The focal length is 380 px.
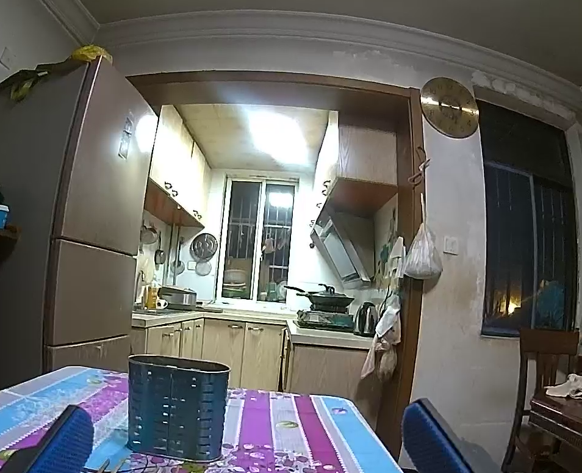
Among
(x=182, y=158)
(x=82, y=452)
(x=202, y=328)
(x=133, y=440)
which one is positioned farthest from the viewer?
(x=202, y=328)

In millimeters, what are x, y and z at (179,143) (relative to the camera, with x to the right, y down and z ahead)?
(-855, -763, 2823)

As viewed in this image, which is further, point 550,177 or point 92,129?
point 550,177

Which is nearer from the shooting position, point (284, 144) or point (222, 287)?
point (284, 144)

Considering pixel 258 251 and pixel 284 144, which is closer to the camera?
pixel 284 144

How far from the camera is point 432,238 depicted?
169.3 centimetres

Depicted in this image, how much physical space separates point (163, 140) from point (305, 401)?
2.13m

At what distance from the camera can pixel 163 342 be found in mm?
2160

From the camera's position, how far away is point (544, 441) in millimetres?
1373

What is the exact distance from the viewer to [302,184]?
4095 millimetres

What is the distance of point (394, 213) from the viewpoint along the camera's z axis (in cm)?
220.1

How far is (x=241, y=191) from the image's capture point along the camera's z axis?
4.11 meters

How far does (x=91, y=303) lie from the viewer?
118.7cm

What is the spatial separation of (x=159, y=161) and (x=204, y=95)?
25.33 inches

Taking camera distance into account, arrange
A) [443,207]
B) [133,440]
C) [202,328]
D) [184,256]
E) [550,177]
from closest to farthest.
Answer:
[133,440] < [443,207] < [550,177] < [202,328] < [184,256]

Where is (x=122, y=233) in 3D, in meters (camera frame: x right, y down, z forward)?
(-0.678, -0.030, 1.421)

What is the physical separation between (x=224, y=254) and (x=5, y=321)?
9.956ft

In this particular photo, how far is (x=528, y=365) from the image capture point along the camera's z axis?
5.317 feet

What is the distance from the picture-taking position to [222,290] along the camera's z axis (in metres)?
3.92

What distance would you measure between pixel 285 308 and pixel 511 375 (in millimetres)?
2537

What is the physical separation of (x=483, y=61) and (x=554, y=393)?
185.5 cm

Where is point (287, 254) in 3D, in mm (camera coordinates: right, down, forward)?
(-36, 197, 4059)

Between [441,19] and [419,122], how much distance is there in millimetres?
673
